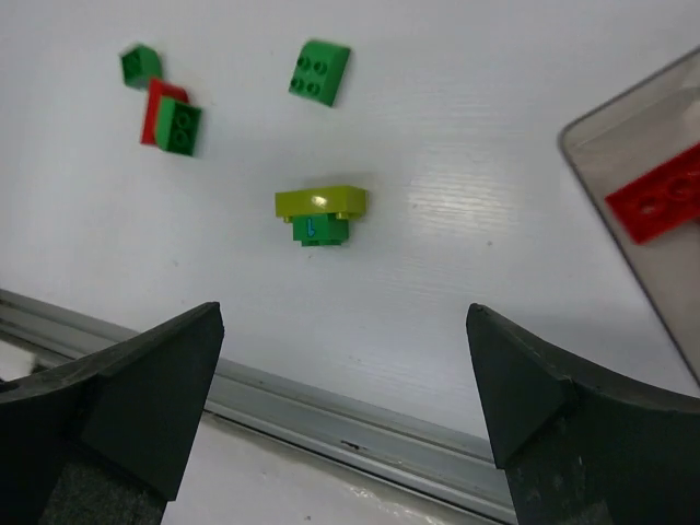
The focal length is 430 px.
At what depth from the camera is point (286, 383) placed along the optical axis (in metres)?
0.378

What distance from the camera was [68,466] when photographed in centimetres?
7.3

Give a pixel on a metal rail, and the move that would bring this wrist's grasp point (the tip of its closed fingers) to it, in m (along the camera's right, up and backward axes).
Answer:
(329, 399), offset (-0.019, -0.099, -0.211)

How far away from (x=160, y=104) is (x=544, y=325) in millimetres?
368

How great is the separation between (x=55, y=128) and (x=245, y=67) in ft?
1.015

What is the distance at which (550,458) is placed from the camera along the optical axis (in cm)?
8.4

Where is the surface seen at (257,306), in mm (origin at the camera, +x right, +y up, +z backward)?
(-92, -43, -386)

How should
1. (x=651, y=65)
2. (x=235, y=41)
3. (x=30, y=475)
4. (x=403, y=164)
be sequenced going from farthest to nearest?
(x=235, y=41), (x=403, y=164), (x=651, y=65), (x=30, y=475)

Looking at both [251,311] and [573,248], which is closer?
[573,248]

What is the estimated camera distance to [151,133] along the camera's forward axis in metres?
0.396

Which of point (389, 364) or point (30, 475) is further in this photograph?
point (389, 364)

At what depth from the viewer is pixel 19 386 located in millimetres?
78

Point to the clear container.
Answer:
(644,164)

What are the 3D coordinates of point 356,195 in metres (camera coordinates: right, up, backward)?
(-0.003, 0.047, -0.317)

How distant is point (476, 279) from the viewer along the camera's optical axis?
29.5 centimetres

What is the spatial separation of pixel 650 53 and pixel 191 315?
280 mm

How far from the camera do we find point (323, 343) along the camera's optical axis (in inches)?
14.01

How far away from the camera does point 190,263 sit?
0.423m

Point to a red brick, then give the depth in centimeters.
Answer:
(655, 197), 22.5 centimeters

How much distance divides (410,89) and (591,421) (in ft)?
0.930
